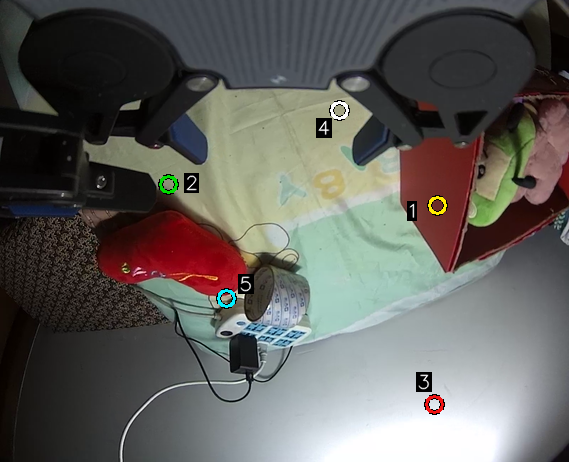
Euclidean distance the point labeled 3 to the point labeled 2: 23.2in
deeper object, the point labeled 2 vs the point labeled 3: The point labeled 3
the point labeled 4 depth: 9.6in
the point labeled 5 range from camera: 16.3in
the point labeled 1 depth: 9.0in
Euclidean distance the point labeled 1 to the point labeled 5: 13.1in
